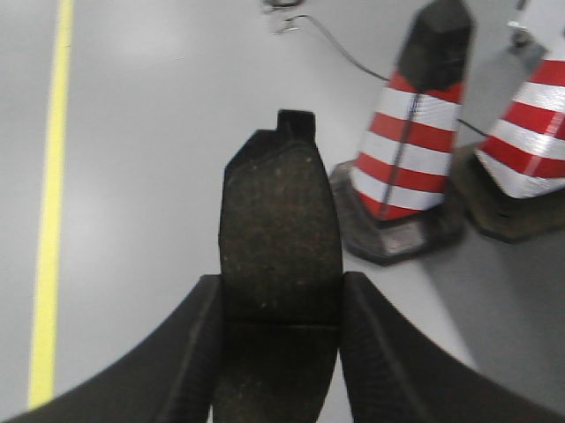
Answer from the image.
pixel 368,16 z distance from camera (m) = 2.00
closer one (pixel 198,307, pixel 319,57) = pixel 198,307
lens-to-pixel 463,263 distance (m) = 1.20
pixel 75,163 camera depth (m) = 1.46
dist pixel 463,263 to pixel 368,16 (m) = 1.29
pixel 258,77 distance to camera (m) = 1.74
distance camera to pixel 18,370 (m) = 1.04
spatial distance pixel 319,57 to pixel 18,370 (m) = 1.48
